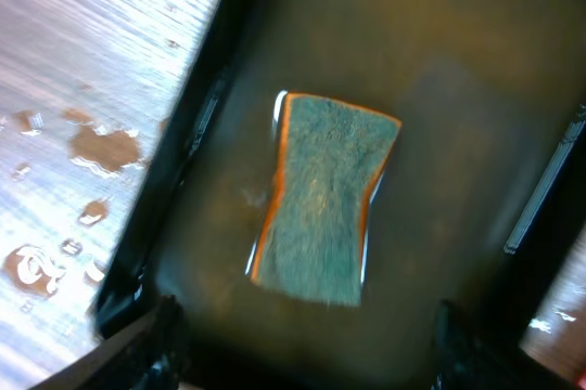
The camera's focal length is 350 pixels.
how long the green sponge is? Answer: 9.2 cm, roughly.
How wide is the green sponge where the fingers would close on it? Answer: Probably around 4.4 cm.
Camera-to-green sponge range? Answer: 15.3 cm or so.
